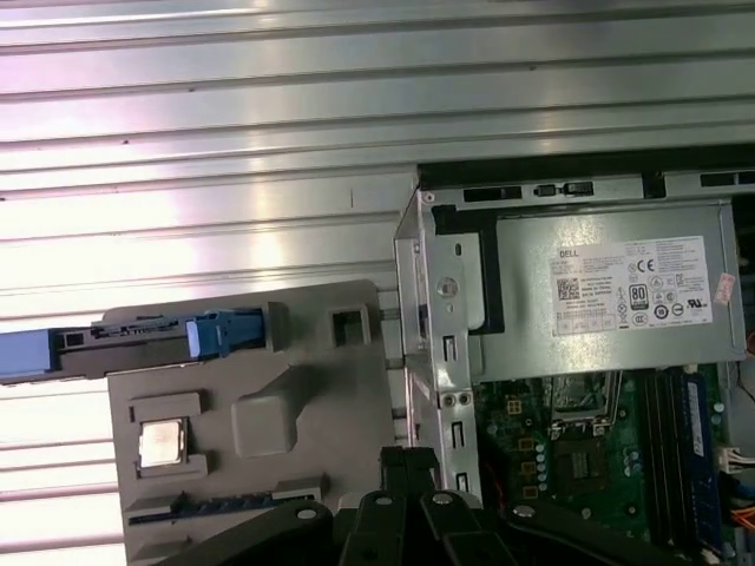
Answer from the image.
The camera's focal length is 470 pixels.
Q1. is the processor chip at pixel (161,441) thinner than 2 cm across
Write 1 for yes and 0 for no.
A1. 0

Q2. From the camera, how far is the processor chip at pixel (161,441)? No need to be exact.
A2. around 35 cm

